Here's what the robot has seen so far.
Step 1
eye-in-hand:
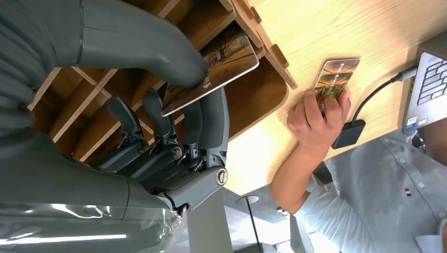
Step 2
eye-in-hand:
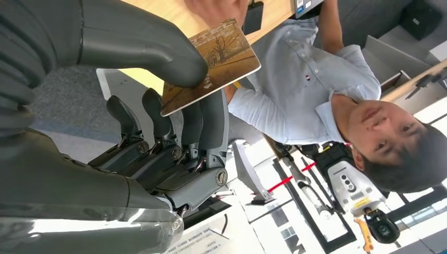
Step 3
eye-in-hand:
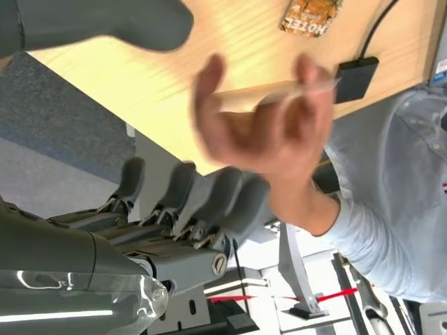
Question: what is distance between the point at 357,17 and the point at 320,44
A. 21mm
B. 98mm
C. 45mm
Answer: C. 45mm

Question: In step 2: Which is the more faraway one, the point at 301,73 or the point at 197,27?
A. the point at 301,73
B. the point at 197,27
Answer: A. the point at 301,73

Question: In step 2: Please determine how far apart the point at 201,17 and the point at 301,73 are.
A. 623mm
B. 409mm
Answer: B. 409mm

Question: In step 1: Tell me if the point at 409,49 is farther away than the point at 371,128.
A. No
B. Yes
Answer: A. No

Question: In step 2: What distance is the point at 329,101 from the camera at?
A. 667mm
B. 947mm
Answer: A. 667mm

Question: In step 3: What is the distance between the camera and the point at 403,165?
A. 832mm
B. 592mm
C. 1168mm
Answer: B. 592mm

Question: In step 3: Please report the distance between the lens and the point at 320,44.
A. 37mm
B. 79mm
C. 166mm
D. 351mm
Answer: D. 351mm

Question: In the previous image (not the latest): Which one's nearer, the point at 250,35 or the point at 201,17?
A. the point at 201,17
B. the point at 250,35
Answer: A. the point at 201,17

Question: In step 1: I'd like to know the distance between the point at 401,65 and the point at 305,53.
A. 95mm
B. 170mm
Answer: B. 170mm

